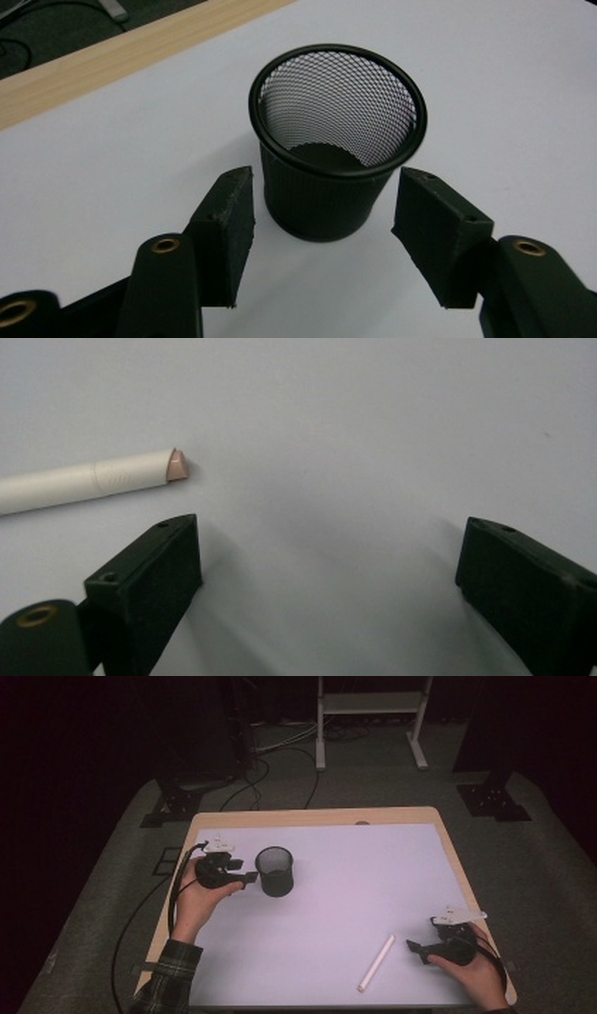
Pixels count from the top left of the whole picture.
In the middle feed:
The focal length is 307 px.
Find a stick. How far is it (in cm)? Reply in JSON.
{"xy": [85, 481], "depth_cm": 10.4}
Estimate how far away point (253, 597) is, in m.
0.098
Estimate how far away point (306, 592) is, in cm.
9.8
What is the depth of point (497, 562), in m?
0.072
